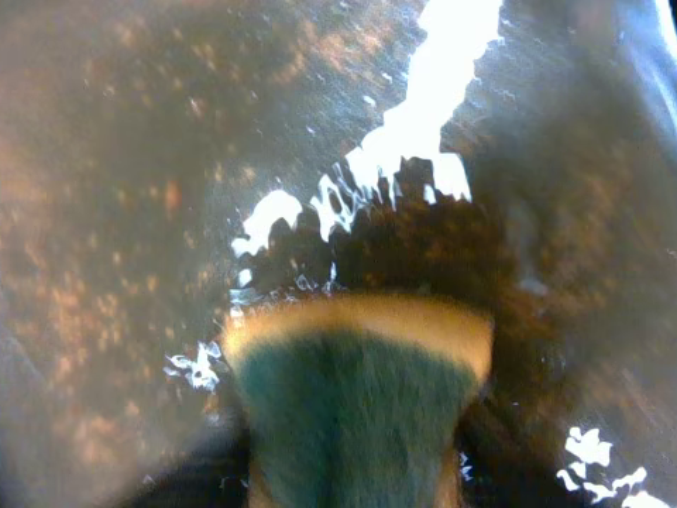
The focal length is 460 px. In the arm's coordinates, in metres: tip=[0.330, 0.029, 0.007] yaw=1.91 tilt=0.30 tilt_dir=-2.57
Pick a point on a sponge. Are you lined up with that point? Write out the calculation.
Sponge: at (360, 367)
Where the gripper would land: (357, 420)
Gap right in the image ≈ 0.001 m
Gap up in the image ≈ 0.015 m
Image right, in the arm's axes = (cos(yaw), sin(yaw)) = (cos(1.91), sin(1.91)) = (-0.333, 0.943)
Image up, in the arm's axes = (-sin(yaw), cos(yaw)) = (-0.943, -0.333)
Move = gap right × image right + gap up × image up = 0.001 × (-0.333, 0.943) + 0.015 × (-0.943, -0.333) = (-0.014, -0.004) m
Target = tip + move = (0.330, 0.029) + (-0.014, -0.004) = (0.316, 0.025) m
Length of the move = √((-0.014)² + (-0.004)²) = 0.015 m
Lined up (within 0.02 m)? 0.015 < 0.02, so yes
